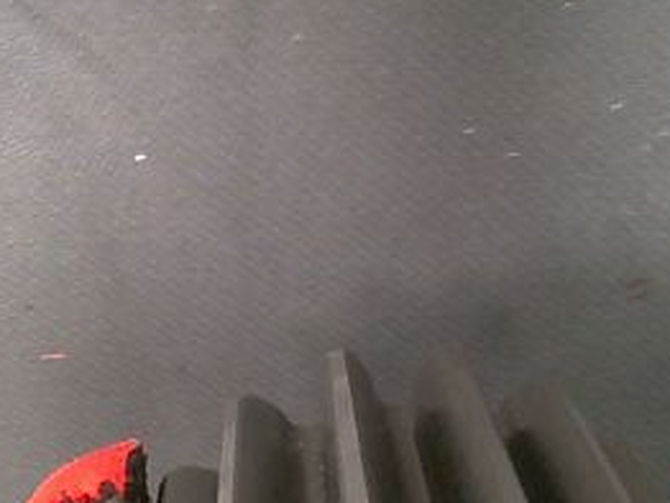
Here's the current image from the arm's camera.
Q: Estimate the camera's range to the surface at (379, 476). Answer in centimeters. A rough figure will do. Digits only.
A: 8
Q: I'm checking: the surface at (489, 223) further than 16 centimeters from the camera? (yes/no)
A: no
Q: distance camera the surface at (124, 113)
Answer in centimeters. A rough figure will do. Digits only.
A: 12
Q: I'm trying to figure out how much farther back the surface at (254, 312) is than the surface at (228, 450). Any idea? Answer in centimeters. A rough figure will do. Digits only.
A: 4
